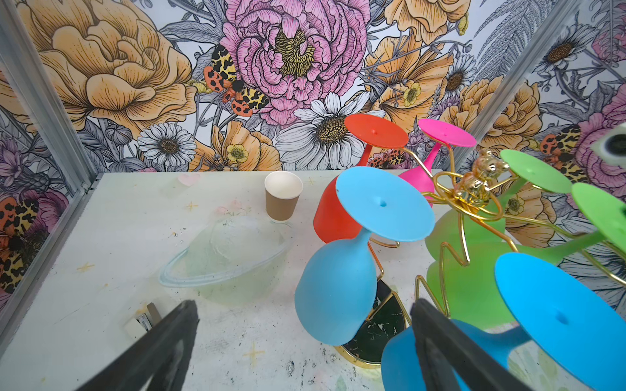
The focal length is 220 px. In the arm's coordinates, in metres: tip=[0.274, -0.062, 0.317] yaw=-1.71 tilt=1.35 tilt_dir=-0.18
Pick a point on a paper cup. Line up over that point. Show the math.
Paper cup: pixel (283, 200)
Spot straight below the gripper: below the picture
Gap right in the picture ≈ -0.003 m
Gap up in the picture ≈ 0.302 m
Picture right, in the arm's axes = (cos(yaw), sin(yaw)) = (cos(-1.71), sin(-1.71)) = (-0.139, -0.990)
Picture up, in the arm's axes = (-sin(yaw), cos(yaw)) = (0.990, -0.139)
Move = gap right × picture right + gap up × picture up = -0.003 × (-0.139, -0.990) + 0.302 × (0.990, -0.139) = (0.299, -0.039) m
New position = tip + move = (0.274, -0.062) + (0.299, -0.039) = (0.573, -0.101) m
Distance to move = √(0.299² + (-0.039)²) = 0.302 m
Lined up before moving (within 0.02 m)? 0.302 ≥ 0.02, so no
